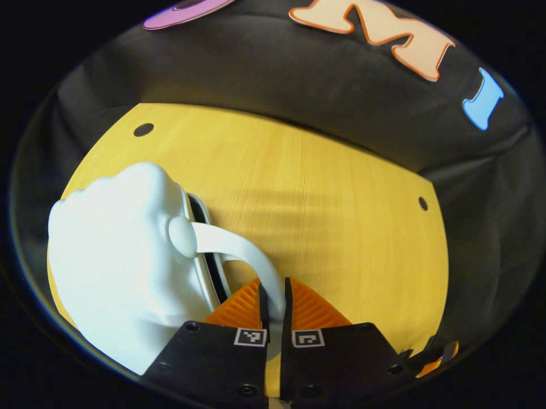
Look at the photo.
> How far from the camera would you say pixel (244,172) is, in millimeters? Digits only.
322
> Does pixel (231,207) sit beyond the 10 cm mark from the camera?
Yes
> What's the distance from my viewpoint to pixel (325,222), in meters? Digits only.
0.320
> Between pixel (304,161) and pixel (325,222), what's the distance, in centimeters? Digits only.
15.3
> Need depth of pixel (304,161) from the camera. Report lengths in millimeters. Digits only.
371
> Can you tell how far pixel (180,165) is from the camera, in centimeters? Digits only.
30.1
